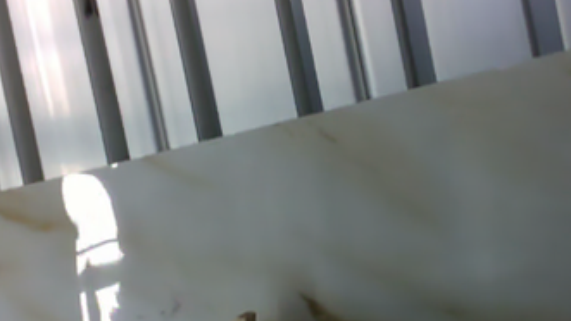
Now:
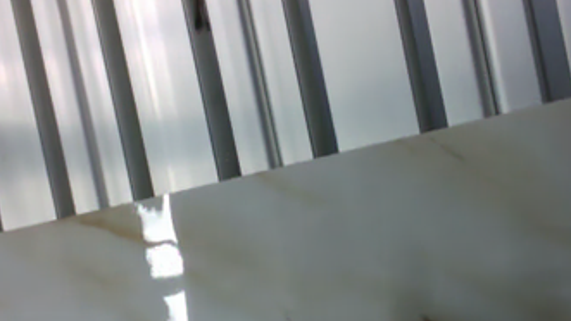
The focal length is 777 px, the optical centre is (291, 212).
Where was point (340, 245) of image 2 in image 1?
[225, 227]
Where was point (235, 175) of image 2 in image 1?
[125, 159]
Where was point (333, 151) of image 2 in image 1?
[218, 135]
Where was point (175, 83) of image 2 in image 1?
[65, 69]
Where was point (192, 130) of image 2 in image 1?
[82, 115]
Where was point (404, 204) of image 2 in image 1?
[284, 186]
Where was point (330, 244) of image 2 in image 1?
[215, 225]
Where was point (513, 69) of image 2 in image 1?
[382, 57]
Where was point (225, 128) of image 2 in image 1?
[114, 113]
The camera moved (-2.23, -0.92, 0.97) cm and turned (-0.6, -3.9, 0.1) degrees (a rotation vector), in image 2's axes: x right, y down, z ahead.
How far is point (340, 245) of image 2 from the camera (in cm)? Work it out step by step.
Match in image 1: (225, 227)
Lens distortion: small
With the camera's turn undone = (225, 227) rotated by (0.6, 3.9, -0.1) degrees = (278, 219)
Disparity in x = 278 - 340 = -62 px
Pixels from centre = 278 - 291 = -13 px
Depth = (focal length * move right - pixels from centre * move ahead) / disparity = (777 * (-2.23) - (-13) * 0.97) / (-62) = (-1732.71 - (-12.61)) / (-62) = -1720.1 / (-62) = 27.7 cm
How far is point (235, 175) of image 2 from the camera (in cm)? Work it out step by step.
Match in image 1: (125, 159)
Lens distortion: small
With the camera's turn undone = (125, 159) rotated by (0.6, 3.9, -0.1) degrees = (179, 152)
Disparity in x = 179 - 235 = -56 px
Pixels from centre = 179 - 291 = -112 px
Depth = (focal length * move right - pixels from centre * move ahead) / disparity = (777 * (-2.23) - (-112) * 0.97) / (-56) = (-1732.71 - (-108.64)) / (-56) = -1624.07 / (-56) = 29.0 cm
